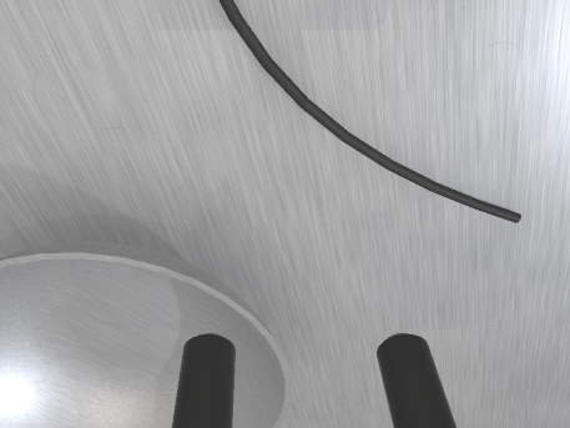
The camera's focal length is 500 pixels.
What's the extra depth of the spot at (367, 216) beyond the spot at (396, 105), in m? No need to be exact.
0.03 meters
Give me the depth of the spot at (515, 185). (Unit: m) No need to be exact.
0.22 meters
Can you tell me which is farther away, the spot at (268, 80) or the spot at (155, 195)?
the spot at (155, 195)
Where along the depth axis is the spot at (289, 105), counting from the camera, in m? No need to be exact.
0.20 meters
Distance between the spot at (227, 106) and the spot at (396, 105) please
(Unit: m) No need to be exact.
0.07 meters
